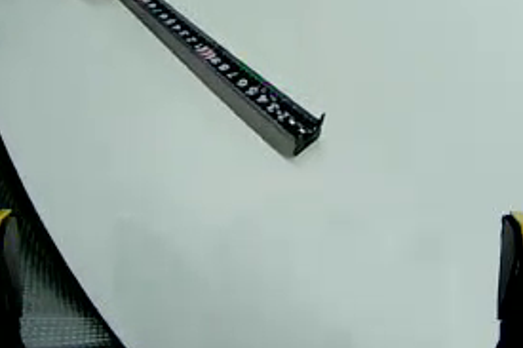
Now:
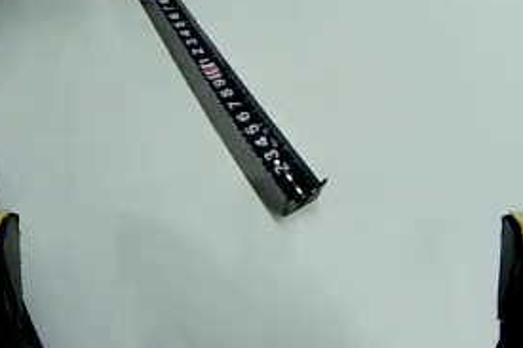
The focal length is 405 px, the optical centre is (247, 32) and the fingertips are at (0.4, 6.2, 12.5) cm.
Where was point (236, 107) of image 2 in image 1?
[237, 78]
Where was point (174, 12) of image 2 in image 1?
[164, 13]
